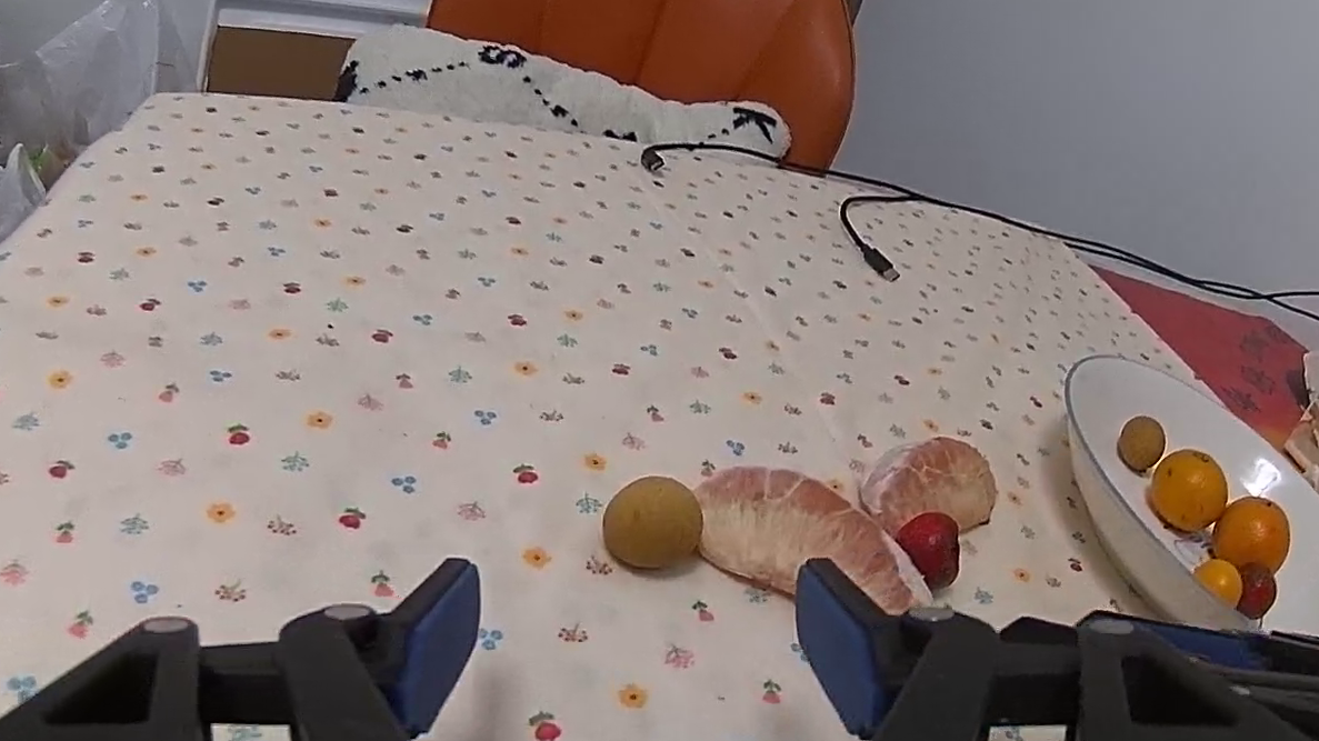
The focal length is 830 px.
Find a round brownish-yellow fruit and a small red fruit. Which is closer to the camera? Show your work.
Round brownish-yellow fruit: pixel (651, 519), depth ~ 22.8 cm
Small red fruit: pixel (929, 544), depth ~ 25.2 cm
Comparison: 22.8 < 25.2
Closer to the camera: round brownish-yellow fruit
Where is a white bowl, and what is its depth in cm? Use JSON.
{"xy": [1318, 528], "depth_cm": 32.8}
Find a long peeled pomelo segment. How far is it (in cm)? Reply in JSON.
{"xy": [801, 533], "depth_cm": 24.5}
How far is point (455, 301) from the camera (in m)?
0.32
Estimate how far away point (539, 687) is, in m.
0.19
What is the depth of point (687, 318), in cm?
36.0
